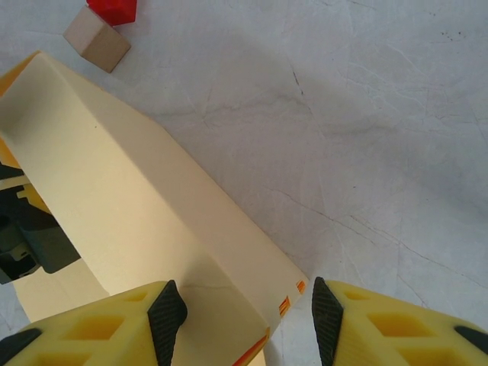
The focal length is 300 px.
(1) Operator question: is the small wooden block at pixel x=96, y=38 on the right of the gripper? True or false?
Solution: False
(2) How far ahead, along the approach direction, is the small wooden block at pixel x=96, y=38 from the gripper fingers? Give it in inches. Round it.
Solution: 7
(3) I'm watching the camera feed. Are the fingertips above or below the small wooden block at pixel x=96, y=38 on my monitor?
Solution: Below
